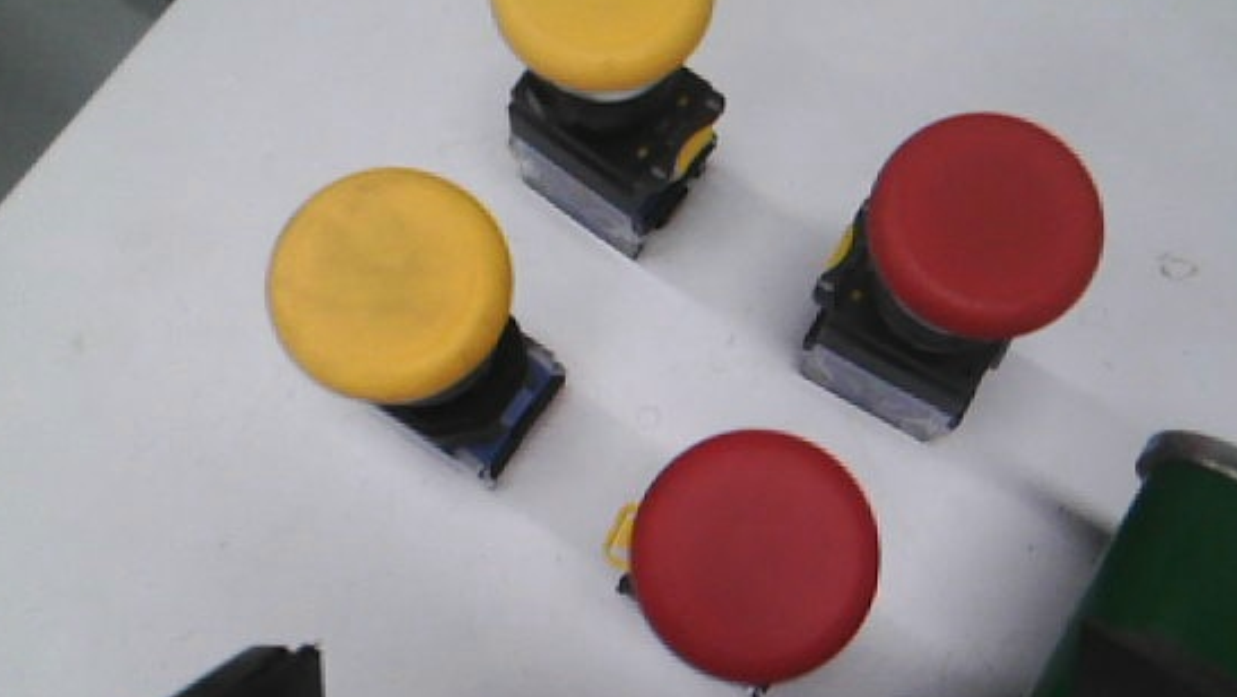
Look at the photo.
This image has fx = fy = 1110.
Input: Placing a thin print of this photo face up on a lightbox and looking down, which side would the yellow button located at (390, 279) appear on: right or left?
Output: Left.
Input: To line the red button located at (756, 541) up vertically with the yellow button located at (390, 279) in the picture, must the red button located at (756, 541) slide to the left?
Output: Yes.
